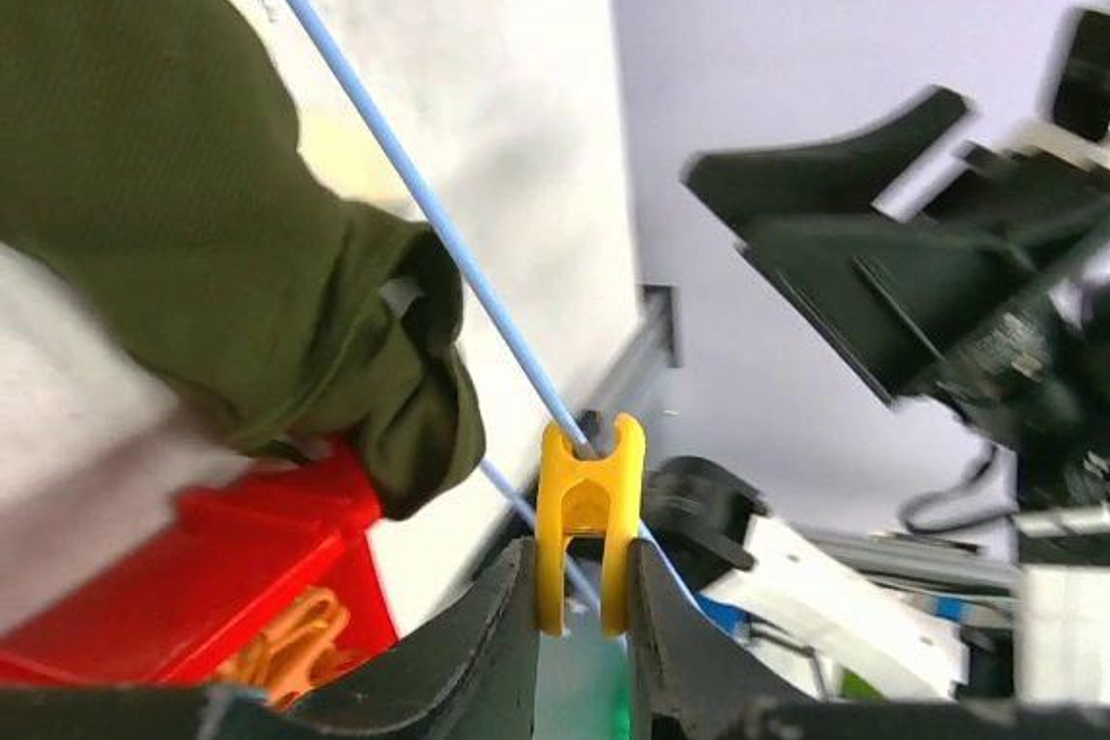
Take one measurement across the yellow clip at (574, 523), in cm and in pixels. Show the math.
Physical span ~ 2.0 cm
Edges: (537, 521), (638, 529)
Apparent span = sqrt((638 - 537)**2 + (529 - 521)**2) = 101 px
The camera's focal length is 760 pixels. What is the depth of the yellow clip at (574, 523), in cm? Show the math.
Depth = focal length * physical span / apparent span = 760 * 2.0 / 101 = 15.0 cm
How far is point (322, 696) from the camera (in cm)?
7.5
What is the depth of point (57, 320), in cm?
22.9
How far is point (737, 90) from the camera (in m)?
0.632
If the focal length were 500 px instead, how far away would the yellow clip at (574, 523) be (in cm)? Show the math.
Depth = focal length * physical span / apparent span = 500 * 2.0 / 101 = 9.9 cm
